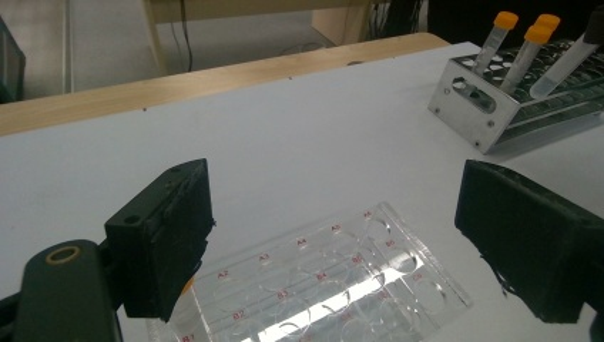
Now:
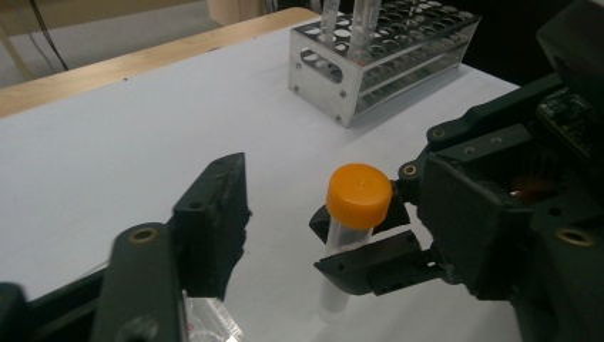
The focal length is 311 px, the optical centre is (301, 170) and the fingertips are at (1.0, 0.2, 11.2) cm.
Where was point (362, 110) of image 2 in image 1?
[503, 141]
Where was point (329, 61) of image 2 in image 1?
[481, 92]
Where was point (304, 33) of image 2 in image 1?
[461, 64]
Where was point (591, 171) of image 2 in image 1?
out of view
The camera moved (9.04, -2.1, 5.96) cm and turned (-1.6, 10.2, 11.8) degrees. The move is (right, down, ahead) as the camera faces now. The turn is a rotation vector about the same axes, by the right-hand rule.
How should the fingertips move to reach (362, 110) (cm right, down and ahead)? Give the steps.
Same point in image 1: (503, 141)
Lens distortion: small
Corrected for the turn = (503, 141) rotated by (1.6, -10.2, -11.8) degrees = (423, 103)
Shift in x = 423 - 362 = 61 px
Pixels from centre = 423 - 301 = 122 px
Depth = (focal length * move right - pixels from centre * move ahead) / shift = (311 * 9.04 - 122 * 5.96) / 61 = (2811.44 - 727.12) / 61 = 2084.32 / 61 = 34.2 cm
Right of the camera = (x - centre x) * depth / focal length = (362 - 301) * 34.2 / 311 = 6.7 cm
Down from the camera = (y - centre y) * depth / focal length = (110 - 170) * 34.2 / 311 = -6.6 cm
Offset = (right, down, depth) - fingertips = (6.7, -6.6, 34.2) - (1.0, 0.2, 11.2) = (5.7, -6.8, 23.0) cm
Would closing now pinch that exact spot? no
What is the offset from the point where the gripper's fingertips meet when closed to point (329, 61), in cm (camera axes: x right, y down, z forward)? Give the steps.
Same point in image 1: (481, 92)
Lens distortion: small
Corrected for the turn = (481, 92) rotated by (1.6, -10.2, -11.8) degrees = (396, 62)
Shift in x = 396 - 329 = 67 px
Pixels from centre = 396 - 301 = 95 px
Depth = (focal length * move right - pixels from centre * move ahead) / shift = (311 * 9.04 - 95 * 5.96) / 67 = (2811.44 - 566.2) / 67 = 2245.24 / 67 = 33.5 cm
Right of the camera = (x - centre x) * depth / focal length = (329 - 301) * 33.5 / 311 = 3.0 cm
Down from the camera = (y - centre y) * depth / focal length = (61 - 170) * 33.5 / 311 = -11.7 cm
Offset = (right, down, depth) - fingertips = (3.0, -11.7, 33.5) - (1.0, 0.2, 11.2) = (2.0, -11.9, 22.3) cm
Would closing now pinch that exact spot? no
